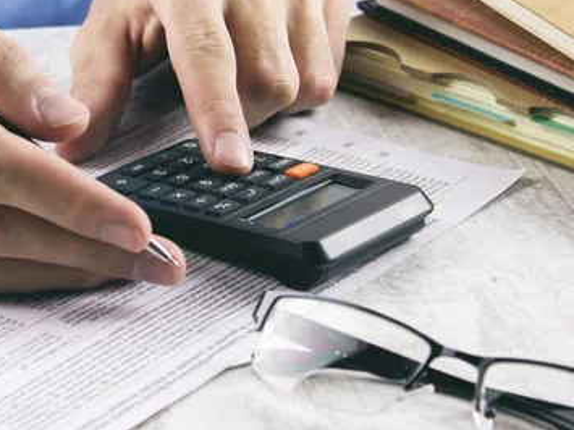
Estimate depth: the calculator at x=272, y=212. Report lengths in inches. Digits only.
21.6
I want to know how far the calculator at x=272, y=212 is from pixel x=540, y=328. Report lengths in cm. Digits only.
9.5
